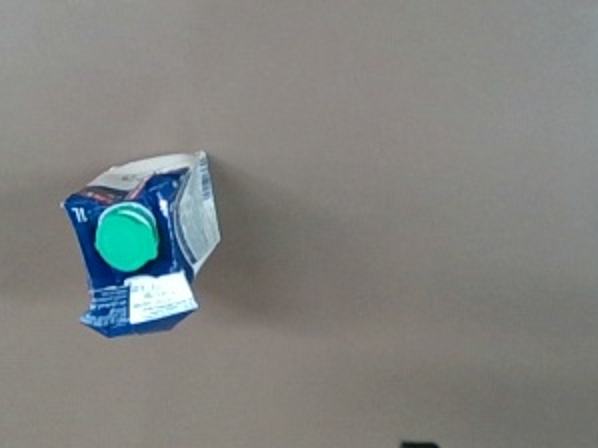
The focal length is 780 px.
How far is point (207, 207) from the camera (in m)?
0.55
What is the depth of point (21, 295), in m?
0.60
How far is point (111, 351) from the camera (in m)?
0.60
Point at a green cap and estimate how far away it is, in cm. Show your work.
Position in the image: (129, 227)
Opposite edges: (128, 203), (128, 271)
Apparent size = 271 - 203 = 68 px
Real size ≈ 3.6 cm
Depth = focal length * real size / apparent size = 780 * 3.6 / 68 = 41.3 cm
